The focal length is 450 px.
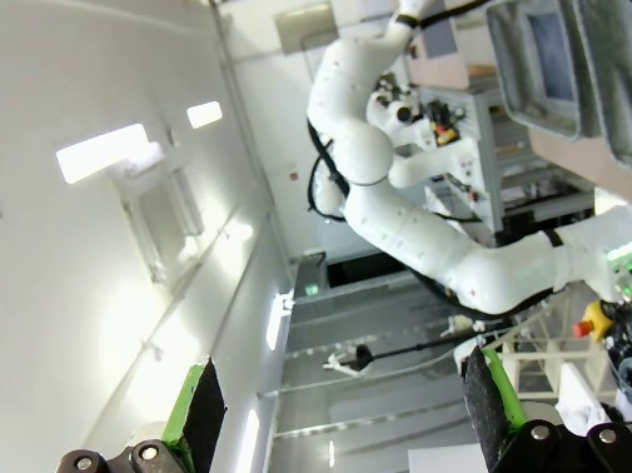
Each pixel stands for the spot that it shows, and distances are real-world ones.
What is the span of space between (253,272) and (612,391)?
411.6 cm

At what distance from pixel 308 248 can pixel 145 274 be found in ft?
13.401

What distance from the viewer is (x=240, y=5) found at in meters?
5.742

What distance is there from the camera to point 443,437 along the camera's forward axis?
3457mm

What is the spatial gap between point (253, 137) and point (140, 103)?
307.8 centimetres

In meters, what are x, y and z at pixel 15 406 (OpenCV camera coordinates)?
(-1.125, 0.627, 1.371)

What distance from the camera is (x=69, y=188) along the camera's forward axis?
2.098 meters

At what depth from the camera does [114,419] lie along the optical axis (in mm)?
1907

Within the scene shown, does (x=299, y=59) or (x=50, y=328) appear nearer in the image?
(x=50, y=328)

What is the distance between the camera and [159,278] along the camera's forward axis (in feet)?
9.079

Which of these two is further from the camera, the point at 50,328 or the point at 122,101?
the point at 122,101

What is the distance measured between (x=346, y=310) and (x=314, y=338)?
548 millimetres

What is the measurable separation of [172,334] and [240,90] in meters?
4.217

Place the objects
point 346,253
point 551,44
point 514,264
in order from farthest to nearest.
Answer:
1. point 346,253
2. point 514,264
3. point 551,44

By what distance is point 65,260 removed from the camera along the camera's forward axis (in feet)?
6.358

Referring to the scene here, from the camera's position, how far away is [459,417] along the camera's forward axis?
3.575 m

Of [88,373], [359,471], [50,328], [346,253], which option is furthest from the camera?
[346,253]

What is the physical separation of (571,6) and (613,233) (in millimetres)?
481

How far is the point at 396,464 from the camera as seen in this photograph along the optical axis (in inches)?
131.62

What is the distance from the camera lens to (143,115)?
3.129 meters

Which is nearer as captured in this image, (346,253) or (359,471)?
(359,471)

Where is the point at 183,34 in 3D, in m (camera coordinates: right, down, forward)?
(-1.402, -2.145, 4.406)

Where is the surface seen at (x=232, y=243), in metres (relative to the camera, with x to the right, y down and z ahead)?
(-0.784, 0.063, 4.246)
